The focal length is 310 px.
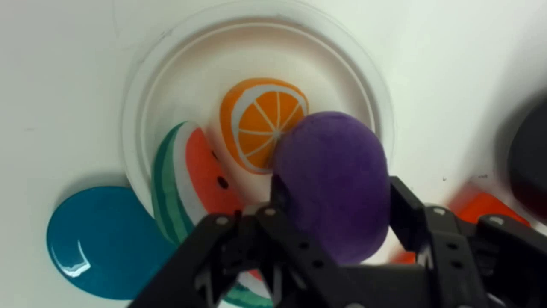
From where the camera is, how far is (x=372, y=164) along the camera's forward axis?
5.98 inches

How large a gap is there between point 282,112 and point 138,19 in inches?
4.15

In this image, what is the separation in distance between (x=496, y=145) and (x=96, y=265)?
309 millimetres

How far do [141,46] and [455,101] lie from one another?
210mm

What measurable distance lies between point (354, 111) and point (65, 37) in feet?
0.623

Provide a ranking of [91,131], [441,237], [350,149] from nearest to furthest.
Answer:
[441,237] < [350,149] < [91,131]

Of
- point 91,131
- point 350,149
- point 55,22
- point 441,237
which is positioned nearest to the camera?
point 441,237

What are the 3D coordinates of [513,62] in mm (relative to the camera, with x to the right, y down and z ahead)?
(156, -61, 205)

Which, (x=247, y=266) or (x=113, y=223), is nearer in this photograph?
(x=247, y=266)

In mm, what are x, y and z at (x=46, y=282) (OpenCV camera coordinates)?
(-184, 103, 254)

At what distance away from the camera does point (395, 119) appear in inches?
8.50

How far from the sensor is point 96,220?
0.228 metres

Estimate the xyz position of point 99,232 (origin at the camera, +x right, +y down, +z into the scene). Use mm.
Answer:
(-129, 57, 232)

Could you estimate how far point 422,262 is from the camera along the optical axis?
11.3 centimetres

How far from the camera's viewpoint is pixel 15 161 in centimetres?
22.1

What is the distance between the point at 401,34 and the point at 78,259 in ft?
0.910

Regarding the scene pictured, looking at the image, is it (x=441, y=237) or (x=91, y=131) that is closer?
(x=441, y=237)

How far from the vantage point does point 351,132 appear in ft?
0.521

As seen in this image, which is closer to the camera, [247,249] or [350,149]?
[247,249]

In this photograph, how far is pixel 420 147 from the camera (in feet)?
0.727

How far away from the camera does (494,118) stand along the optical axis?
0.217m

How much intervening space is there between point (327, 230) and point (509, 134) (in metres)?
0.168

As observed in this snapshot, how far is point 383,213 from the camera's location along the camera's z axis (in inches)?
5.83
